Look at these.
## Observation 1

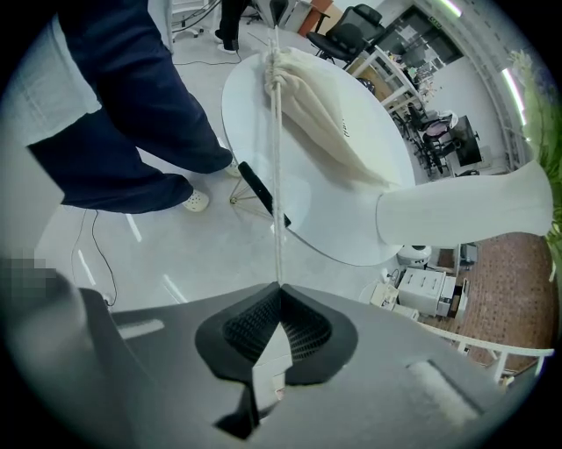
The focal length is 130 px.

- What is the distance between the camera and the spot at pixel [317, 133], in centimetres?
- About 14.1cm
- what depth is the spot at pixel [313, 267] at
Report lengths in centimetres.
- About 91.1cm
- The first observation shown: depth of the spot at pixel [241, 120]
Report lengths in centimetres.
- About 13.5cm
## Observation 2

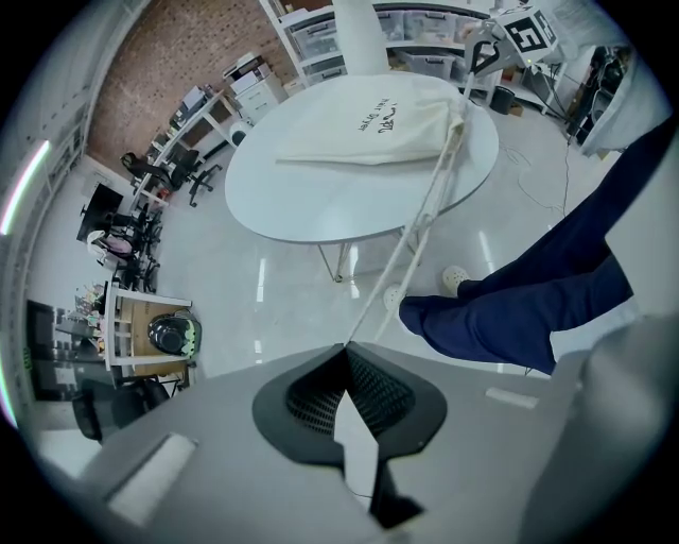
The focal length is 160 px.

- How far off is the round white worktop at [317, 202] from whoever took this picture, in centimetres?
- About 16.2cm
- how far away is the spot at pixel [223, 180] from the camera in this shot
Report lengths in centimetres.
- About 153.5cm
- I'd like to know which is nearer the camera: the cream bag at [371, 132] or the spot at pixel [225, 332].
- The cream bag at [371, 132]
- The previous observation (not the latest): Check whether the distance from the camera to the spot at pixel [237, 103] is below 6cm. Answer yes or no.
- No
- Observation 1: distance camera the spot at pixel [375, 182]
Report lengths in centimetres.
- About 18.4cm
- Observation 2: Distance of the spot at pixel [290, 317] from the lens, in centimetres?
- About 85.2cm
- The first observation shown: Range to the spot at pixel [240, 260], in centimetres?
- About 74.7cm
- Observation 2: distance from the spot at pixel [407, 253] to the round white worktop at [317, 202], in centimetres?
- About 71.8cm
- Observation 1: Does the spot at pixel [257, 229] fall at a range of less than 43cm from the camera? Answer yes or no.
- No
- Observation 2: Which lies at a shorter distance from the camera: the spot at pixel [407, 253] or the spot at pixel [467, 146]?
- The spot at pixel [467, 146]
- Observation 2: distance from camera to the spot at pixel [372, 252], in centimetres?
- About 82.3cm
